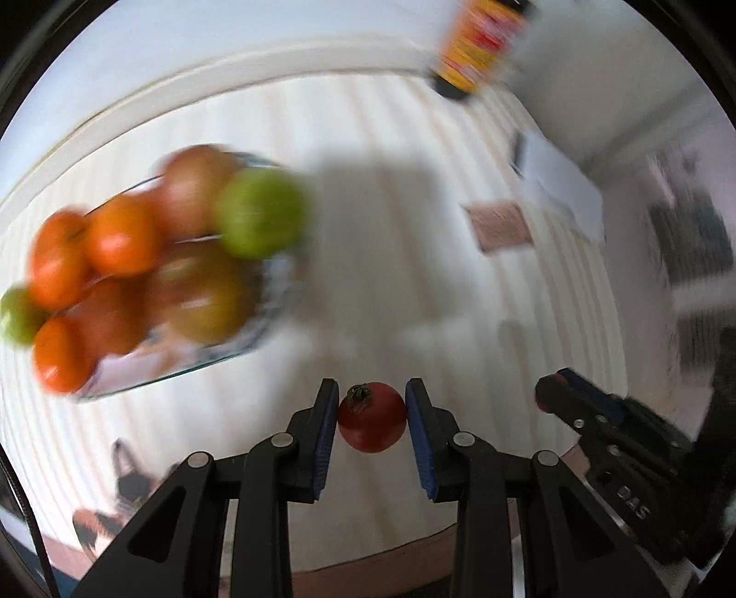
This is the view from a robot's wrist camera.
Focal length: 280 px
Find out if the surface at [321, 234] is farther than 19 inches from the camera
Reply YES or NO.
NO
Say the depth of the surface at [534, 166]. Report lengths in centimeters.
24.0 centimeters
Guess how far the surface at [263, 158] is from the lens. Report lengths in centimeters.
20.2 centimeters
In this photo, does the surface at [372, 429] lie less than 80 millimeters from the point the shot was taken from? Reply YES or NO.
NO
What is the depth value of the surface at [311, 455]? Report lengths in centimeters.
7.1 centimeters
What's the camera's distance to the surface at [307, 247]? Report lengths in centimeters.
20.0 centimeters
